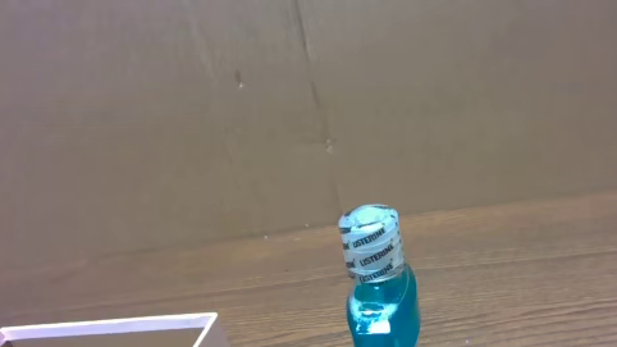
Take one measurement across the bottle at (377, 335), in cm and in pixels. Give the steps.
True size ~ 3.6 cm
Endpoints: (353, 339), (420, 329)
Apparent size = sqrt((420 - 353)**2 + (339 - 329)**2) = 68 px
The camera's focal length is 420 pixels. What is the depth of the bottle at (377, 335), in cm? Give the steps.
Distance = focal length * true size / apparent size = 420 * 3.6 / 68 = 22.2 cm
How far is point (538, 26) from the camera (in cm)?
50.2
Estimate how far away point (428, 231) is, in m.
0.572
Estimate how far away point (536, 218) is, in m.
0.551
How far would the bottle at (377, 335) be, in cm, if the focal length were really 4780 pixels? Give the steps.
Distance = focal length * true size / apparent size = 4780 * 3.6 / 68 = 253.1 cm
